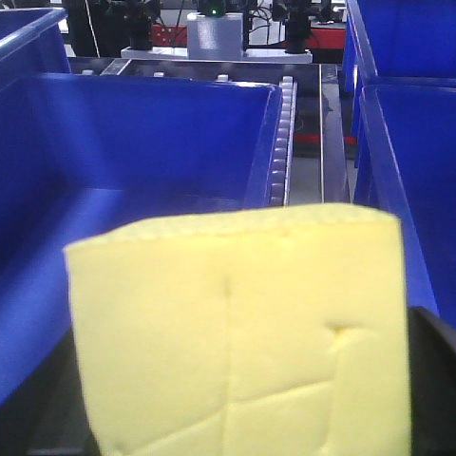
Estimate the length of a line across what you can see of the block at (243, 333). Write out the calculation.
Physical size ≈ 5.9 cm
Edge pixels: (75, 340), (407, 328)
Size in pixels = √((407 − 75)² + (340 − 328)²) = 332 px
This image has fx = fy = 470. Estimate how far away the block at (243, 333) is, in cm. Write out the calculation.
Depth = focal length × physical size ÷ size in pixels = 470 × 5.9 ÷ 332 = 8.4 cm
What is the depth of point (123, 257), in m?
0.078
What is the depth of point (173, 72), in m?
1.010
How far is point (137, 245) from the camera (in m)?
0.078
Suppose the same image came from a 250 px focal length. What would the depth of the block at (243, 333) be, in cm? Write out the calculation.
Depth = focal length × physical size ÷ size in pixels = 250 × 5.9 ÷ 332 = 4.4 cm
